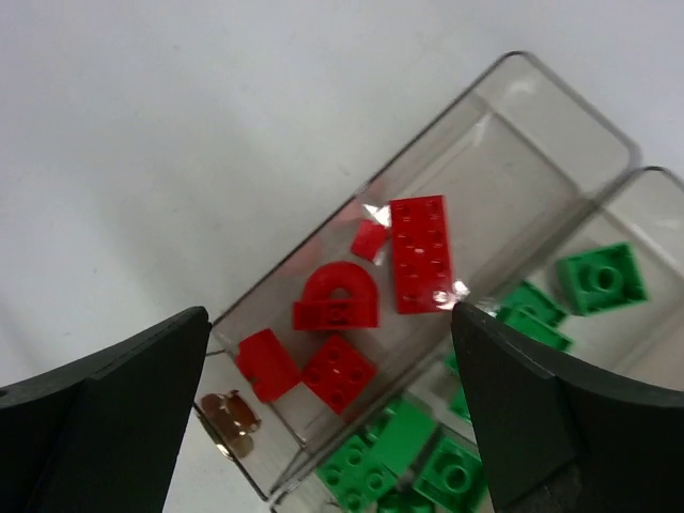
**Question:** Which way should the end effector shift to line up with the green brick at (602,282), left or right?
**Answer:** right

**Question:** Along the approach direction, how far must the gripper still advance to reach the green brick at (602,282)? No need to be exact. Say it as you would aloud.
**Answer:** five centimetres

